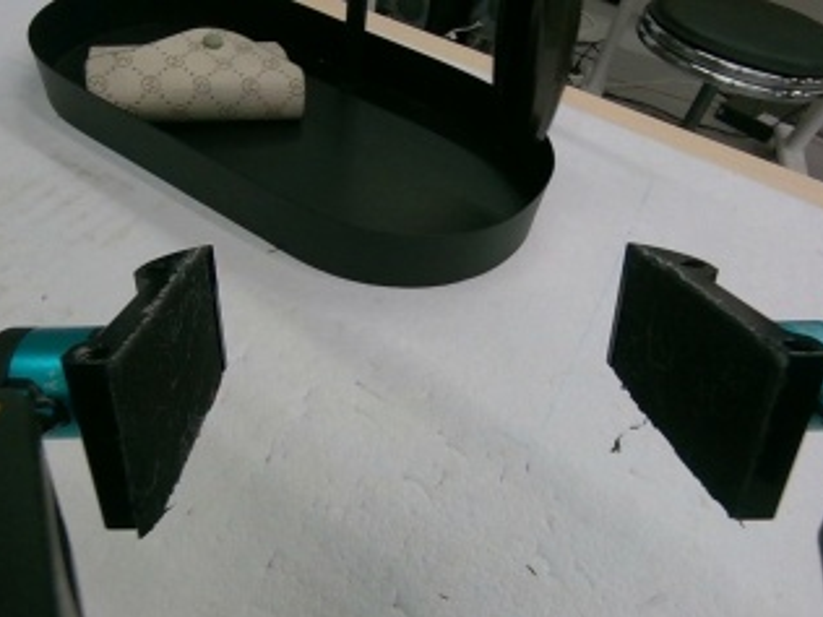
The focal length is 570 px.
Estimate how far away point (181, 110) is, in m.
0.289
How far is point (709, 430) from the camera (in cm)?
8.8
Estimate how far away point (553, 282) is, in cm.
25.8
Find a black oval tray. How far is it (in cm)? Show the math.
Location: (389, 188)
Edge pixels: (102, 143), (548, 143)
Size in the image = 548 - 102 = 446 px
True size ~ 22.2 cm
Depth = focal length * true size / size in the image = 570 * 22.2 / 446 = 28.4 cm
